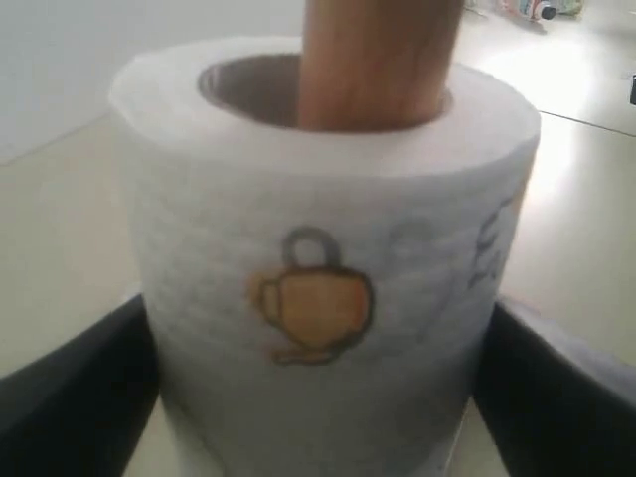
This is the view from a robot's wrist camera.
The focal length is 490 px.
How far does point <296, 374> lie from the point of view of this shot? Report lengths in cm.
Approximately 7.4cm.
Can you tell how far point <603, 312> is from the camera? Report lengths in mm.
Depth: 424mm.
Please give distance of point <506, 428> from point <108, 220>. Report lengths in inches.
About 17.3in apart.
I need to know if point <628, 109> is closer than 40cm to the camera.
no
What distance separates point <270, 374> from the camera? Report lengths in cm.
Around 7.5cm.
